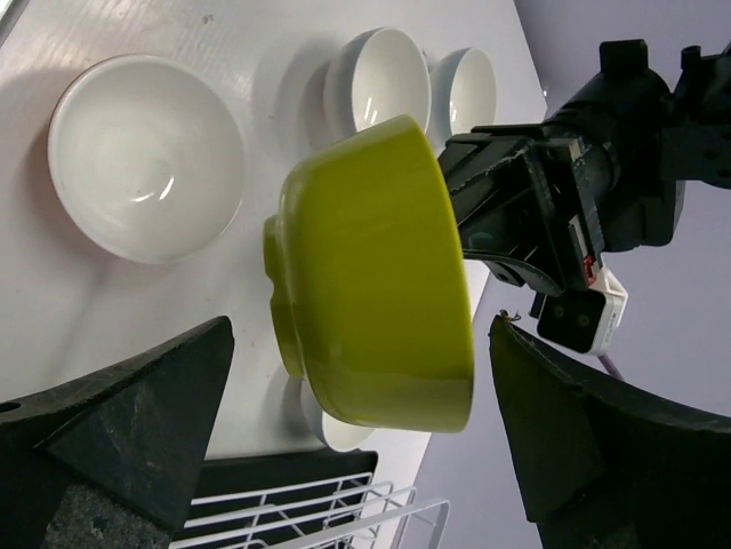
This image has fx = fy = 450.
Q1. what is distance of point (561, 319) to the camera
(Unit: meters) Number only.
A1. 0.296

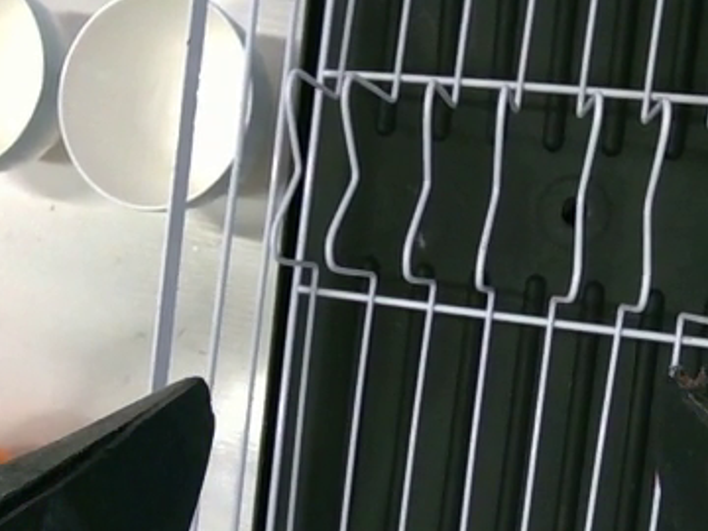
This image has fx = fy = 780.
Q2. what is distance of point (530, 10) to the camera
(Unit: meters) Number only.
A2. 0.363

